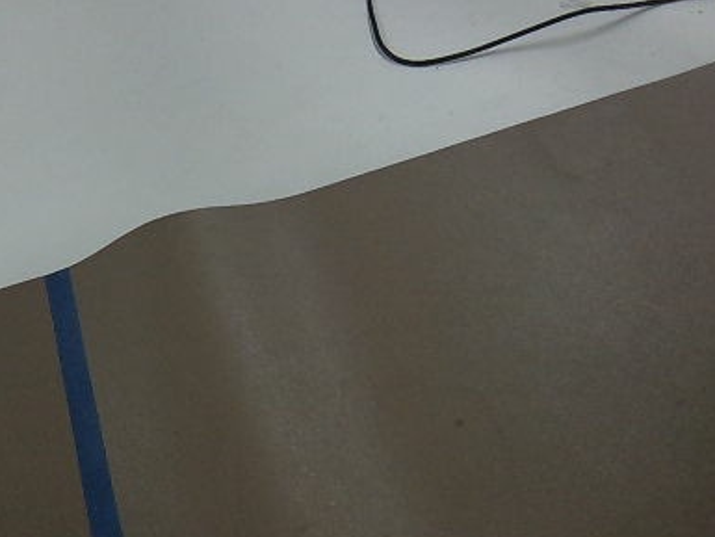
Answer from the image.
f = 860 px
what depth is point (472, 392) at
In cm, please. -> 29.4 cm
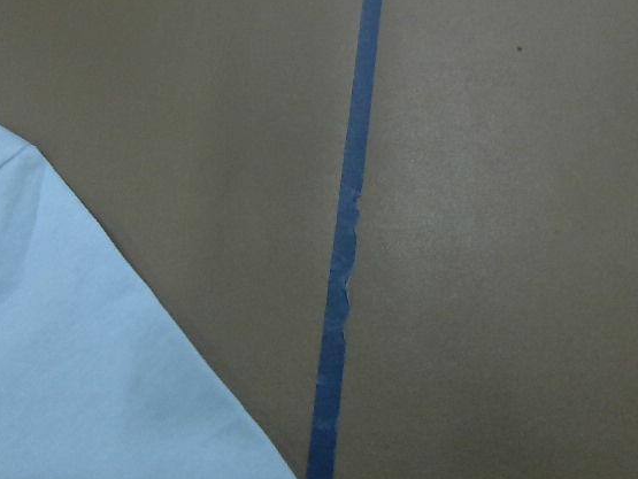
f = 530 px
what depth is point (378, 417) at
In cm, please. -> 20.5 cm
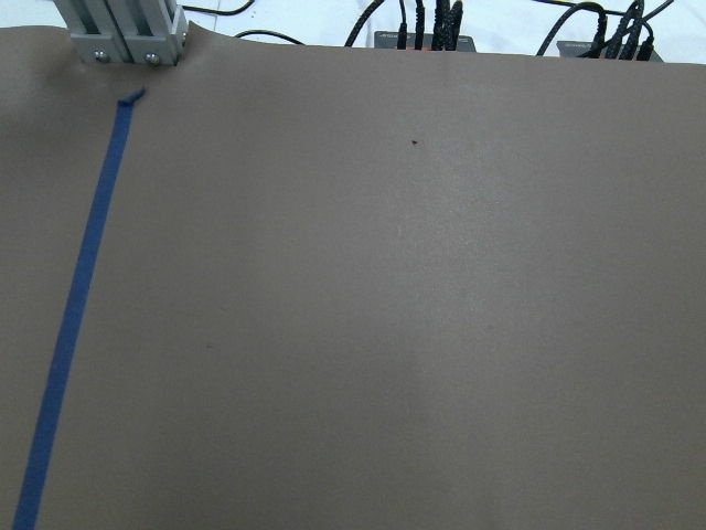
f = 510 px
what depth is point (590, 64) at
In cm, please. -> 36.0 cm
